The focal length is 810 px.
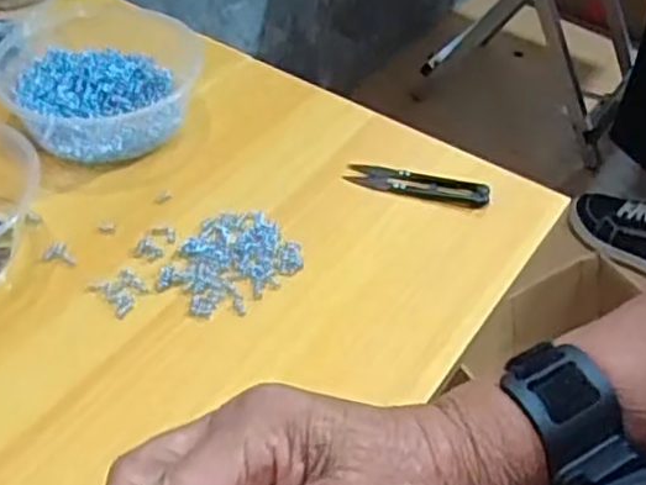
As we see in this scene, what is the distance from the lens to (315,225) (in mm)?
556

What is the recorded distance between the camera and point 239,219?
553mm

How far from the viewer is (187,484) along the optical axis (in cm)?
27.3

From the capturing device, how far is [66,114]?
595mm

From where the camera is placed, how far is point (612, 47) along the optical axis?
5.392ft

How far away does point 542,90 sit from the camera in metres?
1.73

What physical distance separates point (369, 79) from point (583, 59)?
1.525 ft

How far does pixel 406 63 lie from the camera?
5.123 feet

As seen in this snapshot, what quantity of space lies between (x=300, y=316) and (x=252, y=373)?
0.05 meters

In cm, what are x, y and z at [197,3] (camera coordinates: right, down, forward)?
(-16.5, -31.7, 107.5)

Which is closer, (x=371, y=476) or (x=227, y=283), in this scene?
(x=371, y=476)

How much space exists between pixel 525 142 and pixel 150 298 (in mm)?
1482

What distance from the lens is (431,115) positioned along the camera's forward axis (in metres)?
1.71

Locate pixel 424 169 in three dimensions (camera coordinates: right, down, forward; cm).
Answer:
(7.4, -5.3, 58.6)

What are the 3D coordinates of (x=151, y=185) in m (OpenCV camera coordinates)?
(-0.119, -0.041, 0.584)

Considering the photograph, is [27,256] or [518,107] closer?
[27,256]

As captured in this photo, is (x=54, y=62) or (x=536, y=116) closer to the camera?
(x=54, y=62)

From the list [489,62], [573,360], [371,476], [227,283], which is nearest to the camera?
[371,476]

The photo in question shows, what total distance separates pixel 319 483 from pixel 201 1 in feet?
2.98

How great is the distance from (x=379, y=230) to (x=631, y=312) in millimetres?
244

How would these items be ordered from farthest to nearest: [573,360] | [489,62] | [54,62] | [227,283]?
[489,62] → [54,62] → [227,283] → [573,360]

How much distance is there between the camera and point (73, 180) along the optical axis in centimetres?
58.6

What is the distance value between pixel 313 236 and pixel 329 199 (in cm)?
4.1
